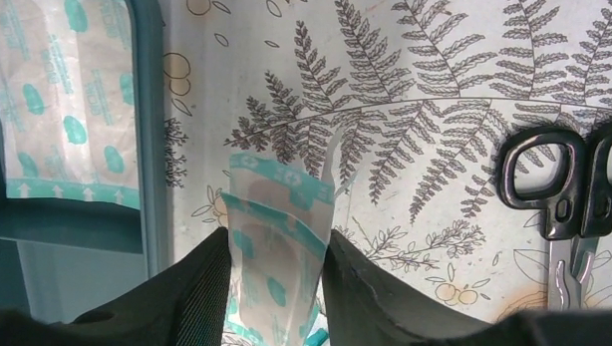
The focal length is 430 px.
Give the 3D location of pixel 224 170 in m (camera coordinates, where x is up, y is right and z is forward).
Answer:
(0.001, -0.034, 0.175)

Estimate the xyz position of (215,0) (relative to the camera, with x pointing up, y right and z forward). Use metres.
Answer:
(0.061, -0.032, 0.151)

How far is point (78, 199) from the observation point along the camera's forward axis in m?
0.18

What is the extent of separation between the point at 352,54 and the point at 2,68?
0.437ft

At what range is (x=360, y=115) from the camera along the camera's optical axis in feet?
0.54

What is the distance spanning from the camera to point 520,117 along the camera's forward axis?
0.16 metres

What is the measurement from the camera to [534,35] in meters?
0.15

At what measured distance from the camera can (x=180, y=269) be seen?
10.1 centimetres

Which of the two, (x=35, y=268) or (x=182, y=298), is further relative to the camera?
(x=35, y=268)

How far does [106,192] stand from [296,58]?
98 mm

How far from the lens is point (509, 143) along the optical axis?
16.6 centimetres

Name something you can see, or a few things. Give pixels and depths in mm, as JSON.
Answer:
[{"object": "bandage packet", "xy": [278, 239], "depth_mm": 136}]

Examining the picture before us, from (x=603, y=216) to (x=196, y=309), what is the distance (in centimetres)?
16.3

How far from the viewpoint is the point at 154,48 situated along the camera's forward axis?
14.5cm

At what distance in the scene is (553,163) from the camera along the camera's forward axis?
17.1 centimetres

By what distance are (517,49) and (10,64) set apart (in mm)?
186

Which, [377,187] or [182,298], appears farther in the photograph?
[377,187]

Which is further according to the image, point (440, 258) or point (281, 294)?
point (440, 258)
